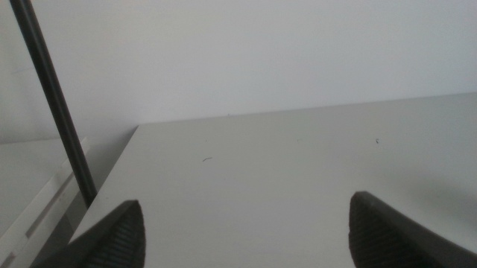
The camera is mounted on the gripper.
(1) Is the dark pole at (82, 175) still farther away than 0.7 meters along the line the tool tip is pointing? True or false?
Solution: false
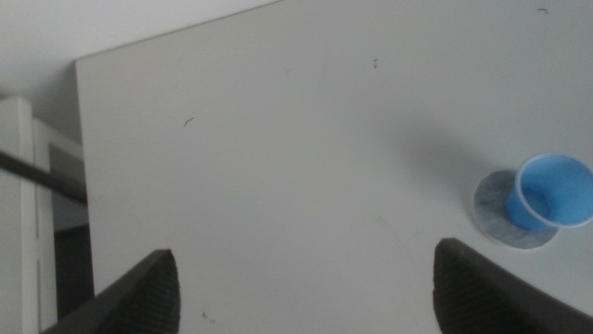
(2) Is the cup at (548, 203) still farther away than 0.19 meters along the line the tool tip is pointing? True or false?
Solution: true
